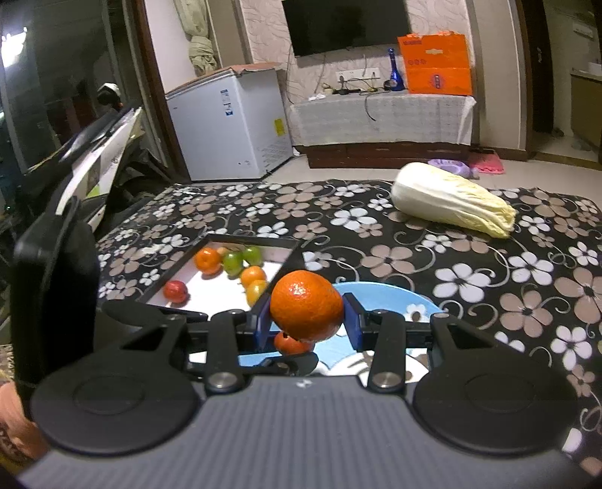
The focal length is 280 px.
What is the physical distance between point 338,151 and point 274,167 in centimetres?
56.1

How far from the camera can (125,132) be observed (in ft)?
3.60

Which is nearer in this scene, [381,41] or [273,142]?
[381,41]

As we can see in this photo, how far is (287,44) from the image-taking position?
1925mm

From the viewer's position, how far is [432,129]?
1501mm

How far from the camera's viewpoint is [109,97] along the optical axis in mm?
1065

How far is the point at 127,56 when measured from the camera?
1.73 m

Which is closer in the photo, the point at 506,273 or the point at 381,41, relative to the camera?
the point at 506,273

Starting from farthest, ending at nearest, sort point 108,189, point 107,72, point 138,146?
1. point 107,72
2. point 138,146
3. point 108,189

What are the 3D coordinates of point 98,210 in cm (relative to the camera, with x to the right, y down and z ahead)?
(-92.9, -9.6, 100.2)

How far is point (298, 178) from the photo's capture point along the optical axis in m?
1.97

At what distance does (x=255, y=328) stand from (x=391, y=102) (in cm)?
172.8

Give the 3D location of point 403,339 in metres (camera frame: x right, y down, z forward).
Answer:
(0.029, 0.032, 0.075)

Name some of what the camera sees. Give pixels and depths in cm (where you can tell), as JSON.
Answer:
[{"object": "red fruit", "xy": [292, 342]}, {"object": "plate", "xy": [380, 293], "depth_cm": 27.6}, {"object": "white chest freezer", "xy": [229, 128], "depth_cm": 188.8}, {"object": "cabbage", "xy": [452, 200], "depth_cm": 36.1}, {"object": "mandarin", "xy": [304, 304], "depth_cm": 12.0}]

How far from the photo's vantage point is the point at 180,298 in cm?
35.0

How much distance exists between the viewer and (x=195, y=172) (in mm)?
2300

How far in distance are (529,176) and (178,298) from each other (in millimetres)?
2000

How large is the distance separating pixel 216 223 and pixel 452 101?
4.887ft
